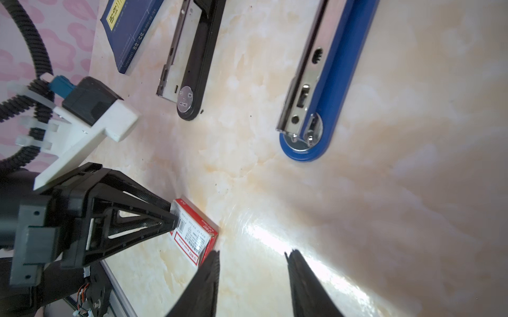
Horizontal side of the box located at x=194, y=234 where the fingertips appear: right
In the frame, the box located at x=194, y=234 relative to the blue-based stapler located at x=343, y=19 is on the left.
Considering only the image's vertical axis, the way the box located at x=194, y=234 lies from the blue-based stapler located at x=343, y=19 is down.
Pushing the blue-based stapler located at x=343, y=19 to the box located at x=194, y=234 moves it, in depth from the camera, farther
